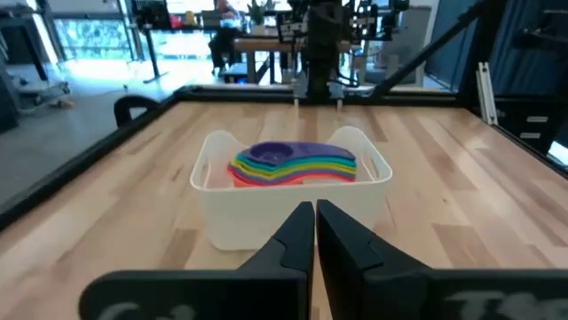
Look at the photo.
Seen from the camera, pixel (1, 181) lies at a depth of 203.9 cm.
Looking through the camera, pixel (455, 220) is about 35.4 cm away.
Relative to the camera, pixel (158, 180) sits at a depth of 44.4 cm.
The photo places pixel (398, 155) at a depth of 51.3 cm.
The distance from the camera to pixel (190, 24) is 373.9 cm.
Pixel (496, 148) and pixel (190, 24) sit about 402.3 cm from each other.
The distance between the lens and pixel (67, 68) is 423.8 cm.
